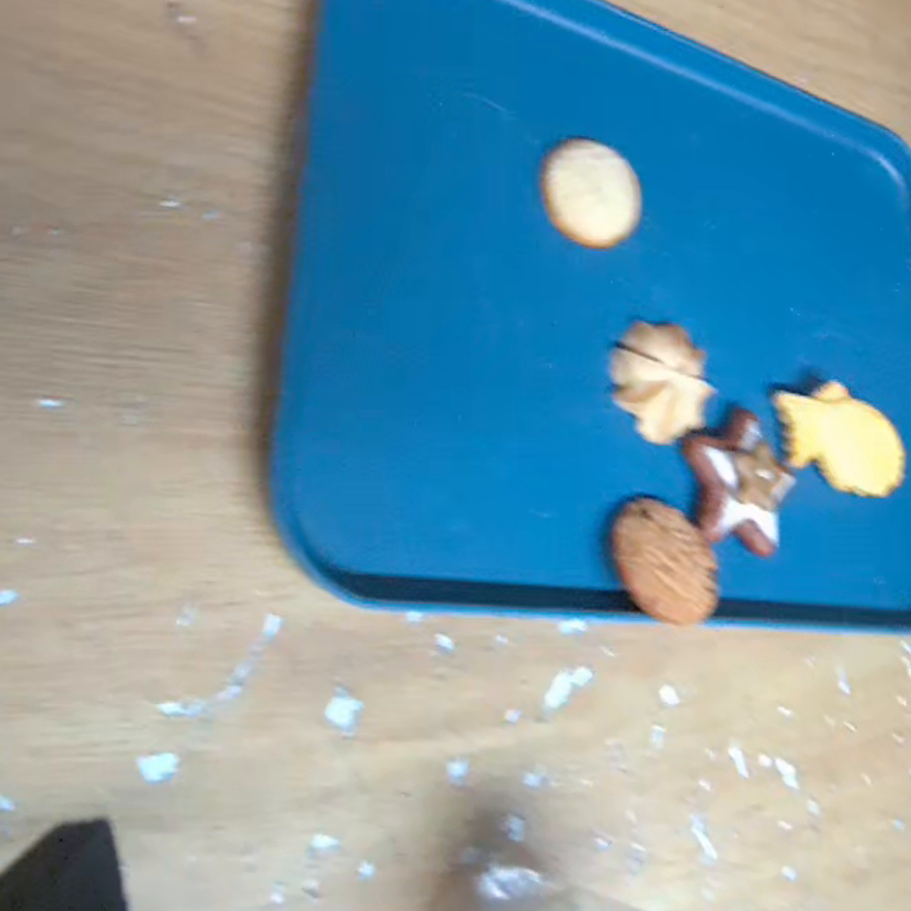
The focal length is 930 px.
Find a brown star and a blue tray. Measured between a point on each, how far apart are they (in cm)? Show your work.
Brown star: pixel (745, 479), depth: about 34.9 cm
Blue tray: pixel (457, 456), depth: about 30.4 cm
Gap across the image: about 10.4 cm
Depth gap = 34.9 - 30.4 = 4.5 cm
Total distance = sqrt(gap across the image^2 + depth gap^2) = sqrt(10.4^2 + 4.5^2) = 11.3 cm
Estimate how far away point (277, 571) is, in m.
0.27
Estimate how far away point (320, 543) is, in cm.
27.3
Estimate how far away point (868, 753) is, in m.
0.38
